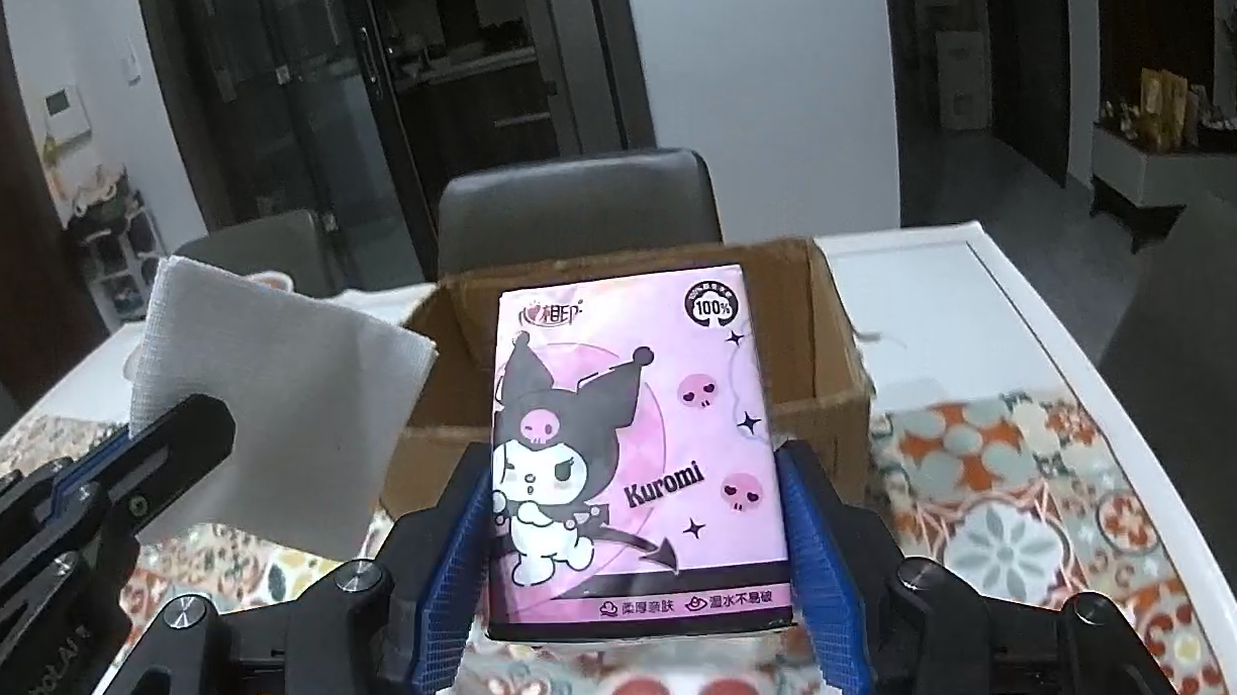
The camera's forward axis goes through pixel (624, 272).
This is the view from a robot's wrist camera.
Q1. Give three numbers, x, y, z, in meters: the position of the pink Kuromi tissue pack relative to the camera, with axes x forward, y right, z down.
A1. (0.112, 0.001, 0.024)

